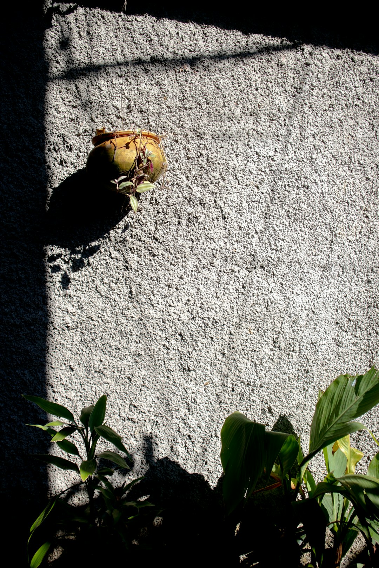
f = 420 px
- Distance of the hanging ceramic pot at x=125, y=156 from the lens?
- Around 1.18 meters
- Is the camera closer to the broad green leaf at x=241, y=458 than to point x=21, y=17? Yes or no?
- Yes
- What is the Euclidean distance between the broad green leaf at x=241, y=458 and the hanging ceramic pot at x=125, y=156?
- Around 0.84 meters
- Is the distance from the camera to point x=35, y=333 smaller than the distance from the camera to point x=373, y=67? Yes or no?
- Yes
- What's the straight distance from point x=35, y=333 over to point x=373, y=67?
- Around 1.46 meters
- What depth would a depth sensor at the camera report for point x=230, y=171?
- Around 1.40 meters
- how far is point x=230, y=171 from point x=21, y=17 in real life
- Around 0.80 meters
